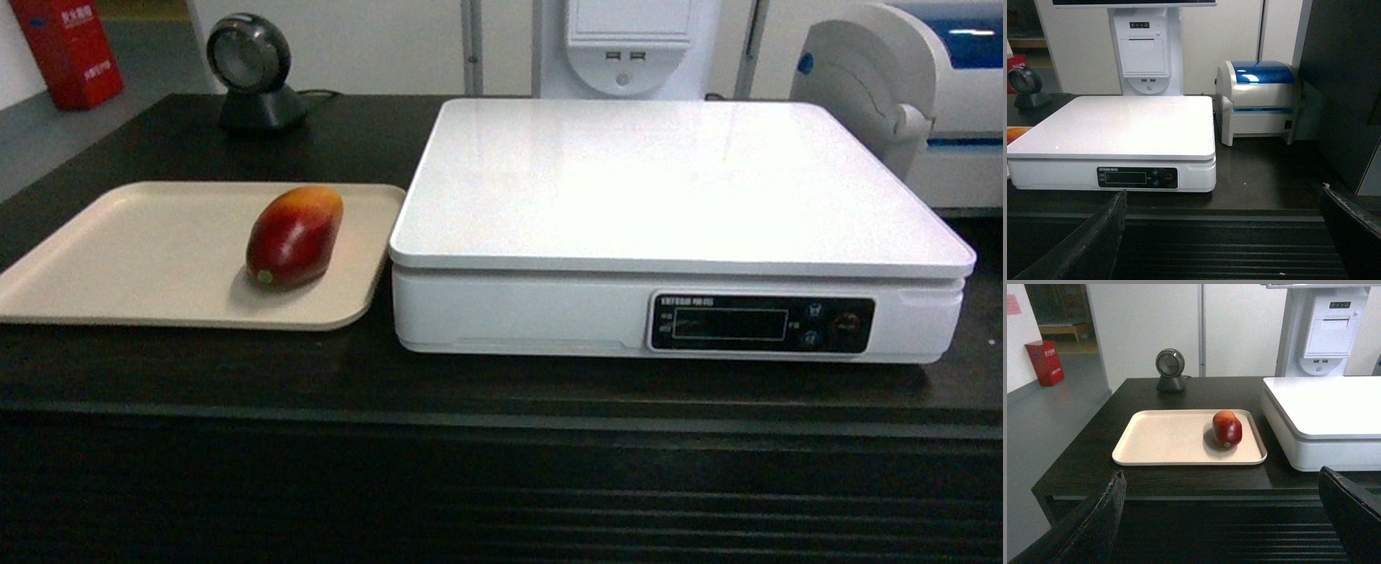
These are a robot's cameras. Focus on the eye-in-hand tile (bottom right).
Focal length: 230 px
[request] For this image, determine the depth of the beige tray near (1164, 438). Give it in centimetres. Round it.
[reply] approximately 52cm
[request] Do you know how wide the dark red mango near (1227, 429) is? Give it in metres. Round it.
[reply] approximately 0.06m
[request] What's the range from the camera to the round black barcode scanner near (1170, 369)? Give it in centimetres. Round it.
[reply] approximately 74cm
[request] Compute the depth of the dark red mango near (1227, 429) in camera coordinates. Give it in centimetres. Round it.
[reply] approximately 46cm
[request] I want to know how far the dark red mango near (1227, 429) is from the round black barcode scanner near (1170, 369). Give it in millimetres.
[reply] approximately 371mm
